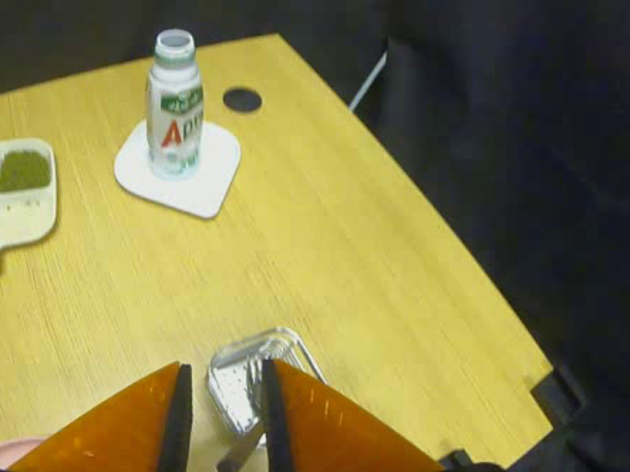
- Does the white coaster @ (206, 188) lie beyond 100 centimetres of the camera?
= no
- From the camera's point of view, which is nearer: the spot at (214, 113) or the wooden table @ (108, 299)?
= wooden table @ (108, 299)
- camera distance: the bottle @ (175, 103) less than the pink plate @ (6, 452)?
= no
